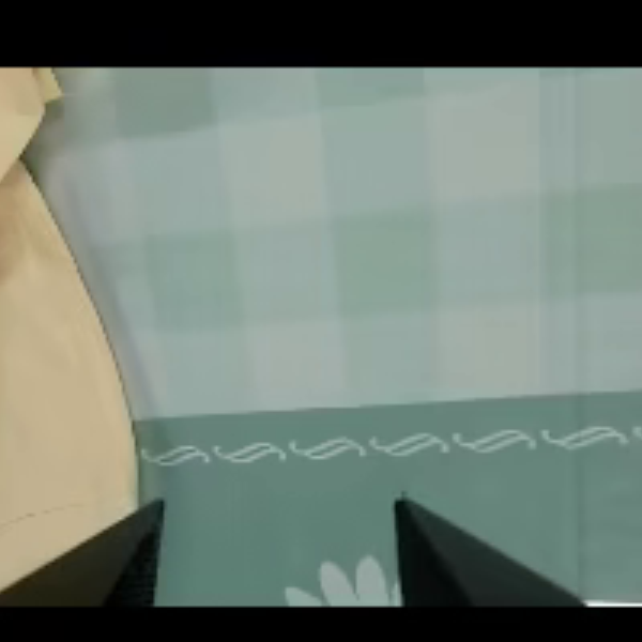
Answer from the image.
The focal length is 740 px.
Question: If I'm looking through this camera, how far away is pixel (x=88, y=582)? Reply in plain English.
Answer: It's roughly 13.4 centimetres from the lens.

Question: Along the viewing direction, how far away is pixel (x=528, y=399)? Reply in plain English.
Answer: I'd say 32.5 centimetres.

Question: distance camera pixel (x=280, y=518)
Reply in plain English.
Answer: It's 35.1 centimetres away.

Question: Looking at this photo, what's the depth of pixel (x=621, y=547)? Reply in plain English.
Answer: Around 33.6 centimetres.

